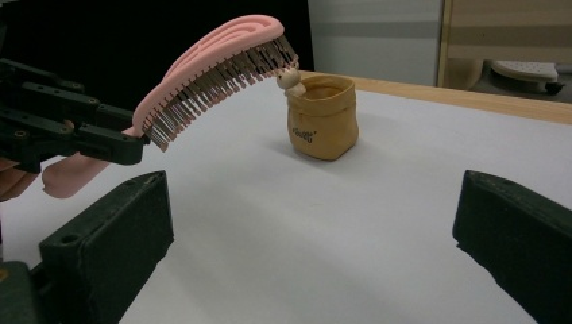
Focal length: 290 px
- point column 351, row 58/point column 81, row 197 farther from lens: point column 351, row 58
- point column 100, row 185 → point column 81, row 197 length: 2.6 cm
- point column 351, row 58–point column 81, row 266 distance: 175.3 cm
